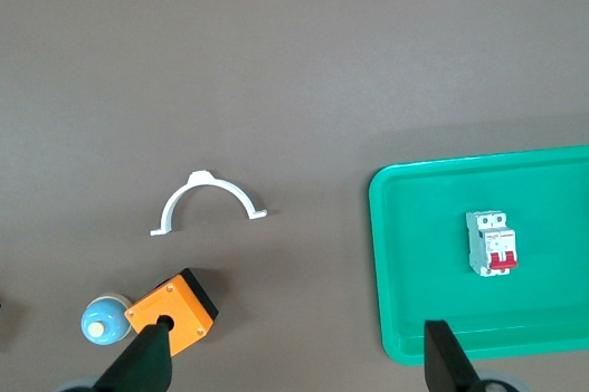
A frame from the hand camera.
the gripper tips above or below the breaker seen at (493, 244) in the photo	Below.
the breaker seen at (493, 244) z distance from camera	50.7 cm.
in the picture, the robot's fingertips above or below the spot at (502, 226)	Below.
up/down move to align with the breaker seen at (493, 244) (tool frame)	6.4 cm down.
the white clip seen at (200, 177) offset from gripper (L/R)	14.6 cm to the left.
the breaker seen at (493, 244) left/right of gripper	Right.
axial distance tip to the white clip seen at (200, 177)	39.6 cm.
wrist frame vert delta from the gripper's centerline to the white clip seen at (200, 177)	0.9 cm up.
